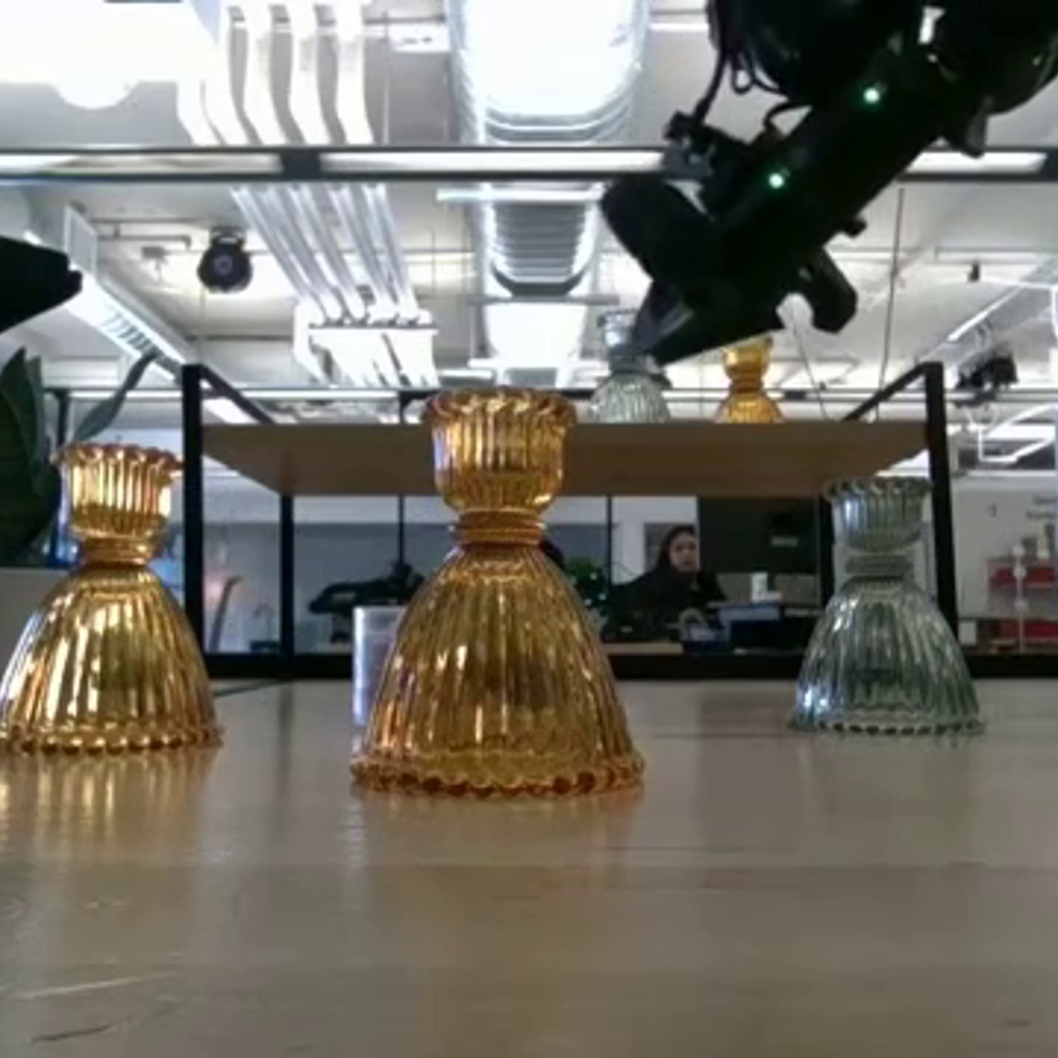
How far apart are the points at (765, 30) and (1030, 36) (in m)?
0.122
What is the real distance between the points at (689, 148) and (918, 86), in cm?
11.8
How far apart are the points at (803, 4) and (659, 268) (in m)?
0.148
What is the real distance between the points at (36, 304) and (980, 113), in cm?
45.5
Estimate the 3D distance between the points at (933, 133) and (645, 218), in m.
0.143
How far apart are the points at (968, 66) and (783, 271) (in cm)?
12.5
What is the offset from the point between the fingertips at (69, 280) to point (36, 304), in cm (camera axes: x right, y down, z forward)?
-1.9, 0.9, 0.7
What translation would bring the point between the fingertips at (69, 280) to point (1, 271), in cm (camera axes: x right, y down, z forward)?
-1.8, 0.2, -2.5
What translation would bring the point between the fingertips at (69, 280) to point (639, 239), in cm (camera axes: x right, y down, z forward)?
27.0, -2.8, 3.0
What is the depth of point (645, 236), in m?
0.475
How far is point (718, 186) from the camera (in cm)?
52.1
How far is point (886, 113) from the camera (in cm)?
45.6
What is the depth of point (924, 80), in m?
0.450
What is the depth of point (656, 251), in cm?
46.9
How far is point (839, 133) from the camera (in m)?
0.469
